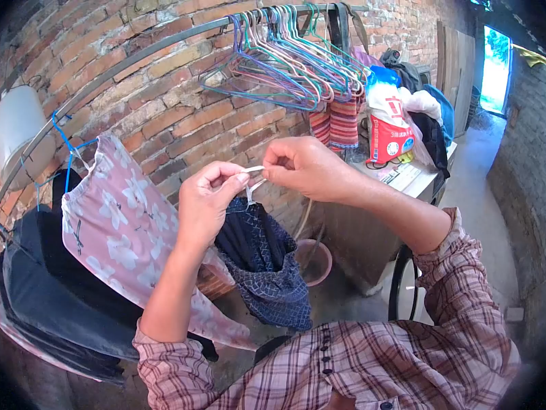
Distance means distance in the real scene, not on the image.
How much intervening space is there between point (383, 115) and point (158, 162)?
2.938 feet

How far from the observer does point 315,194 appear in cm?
22.6

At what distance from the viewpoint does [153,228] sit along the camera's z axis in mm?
584

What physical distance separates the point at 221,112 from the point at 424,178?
34.00 inches

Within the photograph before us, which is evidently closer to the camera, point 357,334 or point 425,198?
point 357,334

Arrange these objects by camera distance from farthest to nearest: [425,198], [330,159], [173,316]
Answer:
[425,198] > [173,316] > [330,159]

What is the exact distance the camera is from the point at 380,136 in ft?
2.42

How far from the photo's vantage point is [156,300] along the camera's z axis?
0.24 meters

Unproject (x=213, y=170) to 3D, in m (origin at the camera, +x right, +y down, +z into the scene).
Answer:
(-0.074, -0.041, 0.249)

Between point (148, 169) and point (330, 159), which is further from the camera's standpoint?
point (148, 169)

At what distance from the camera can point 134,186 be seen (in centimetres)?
52.8

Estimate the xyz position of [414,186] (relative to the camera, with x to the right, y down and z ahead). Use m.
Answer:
(0.553, -0.064, 0.684)

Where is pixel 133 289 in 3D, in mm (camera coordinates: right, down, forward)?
(-315, 197, 371)

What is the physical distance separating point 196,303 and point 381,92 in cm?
106.0

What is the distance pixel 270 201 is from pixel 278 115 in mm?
484

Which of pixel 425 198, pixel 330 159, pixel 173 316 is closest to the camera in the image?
pixel 330 159

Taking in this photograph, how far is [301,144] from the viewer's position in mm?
226

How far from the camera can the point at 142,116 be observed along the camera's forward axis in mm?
585

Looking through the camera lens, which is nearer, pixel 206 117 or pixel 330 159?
pixel 330 159

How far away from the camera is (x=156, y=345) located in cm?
22.9

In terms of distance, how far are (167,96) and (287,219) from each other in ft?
3.33

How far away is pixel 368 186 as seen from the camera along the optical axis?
21.9cm

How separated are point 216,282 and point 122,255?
3.368 feet
